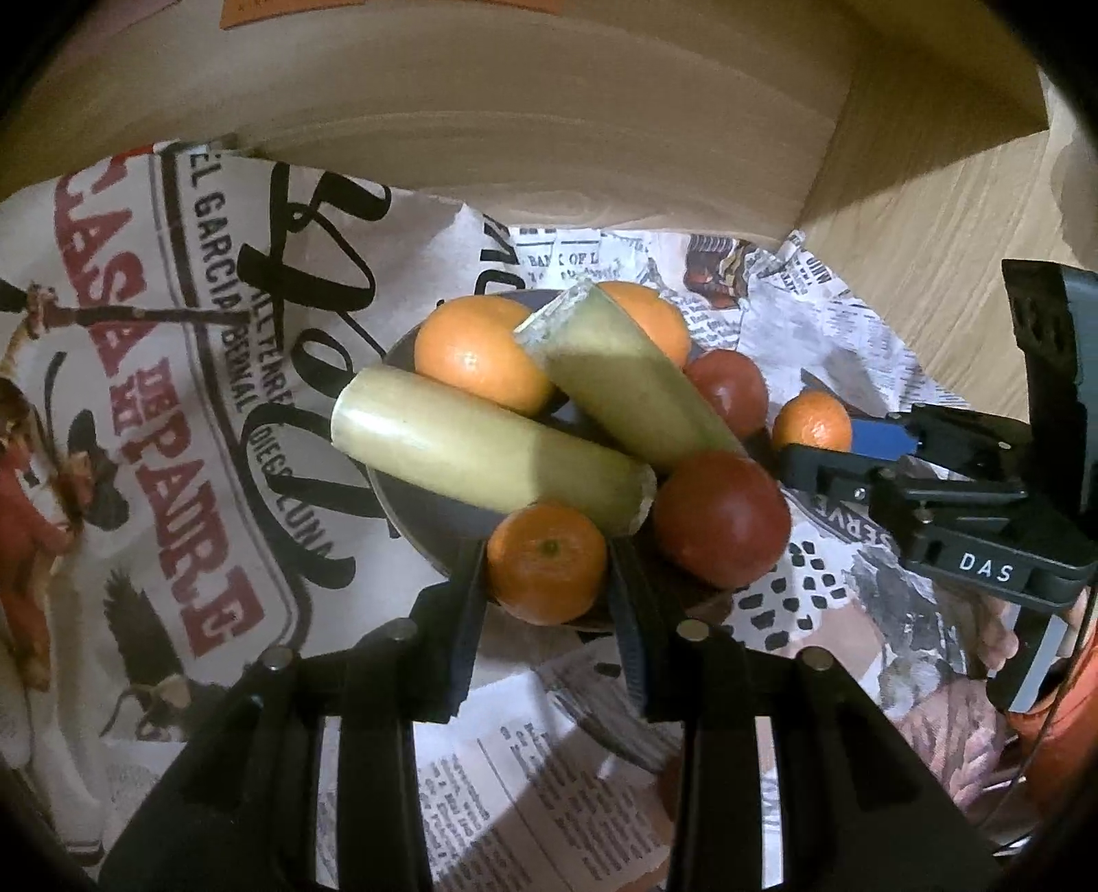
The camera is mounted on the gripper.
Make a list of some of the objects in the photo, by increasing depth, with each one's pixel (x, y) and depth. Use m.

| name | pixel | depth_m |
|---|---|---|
| large orange fruit | [546, 562] | 0.105 |
| red tomato | [720, 517] | 0.122 |
| green cylindrical vegetable piece | [435, 437] | 0.132 |
| green cylindrical vegetable piece | [587, 344] | 0.134 |
| dark gray bowl | [436, 525] | 0.142 |
| large orange fruit | [818, 419] | 0.145 |
| large orange fruit | [467, 344] | 0.153 |
| red tomato | [736, 388] | 0.176 |
| large orange fruit | [661, 320] | 0.177 |

